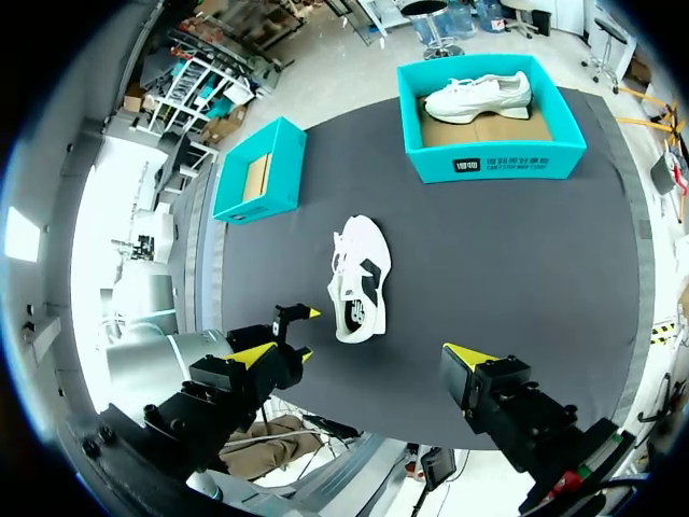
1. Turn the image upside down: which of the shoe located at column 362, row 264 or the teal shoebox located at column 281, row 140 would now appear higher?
the shoe
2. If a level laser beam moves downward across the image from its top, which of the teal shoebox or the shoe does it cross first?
the teal shoebox
